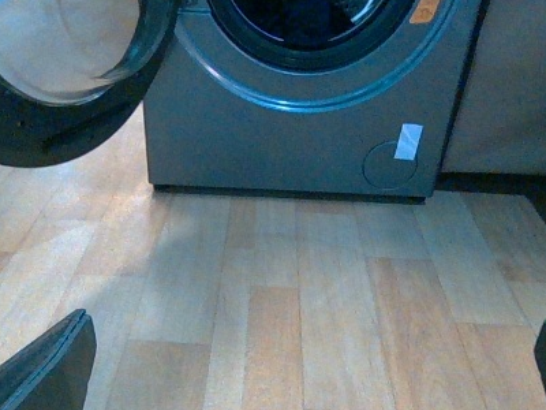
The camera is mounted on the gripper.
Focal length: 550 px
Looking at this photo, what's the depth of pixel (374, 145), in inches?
43.2 in
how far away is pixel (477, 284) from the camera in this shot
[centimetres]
97.7 cm
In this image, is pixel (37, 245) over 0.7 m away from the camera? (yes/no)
yes
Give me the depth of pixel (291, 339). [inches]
33.0 in
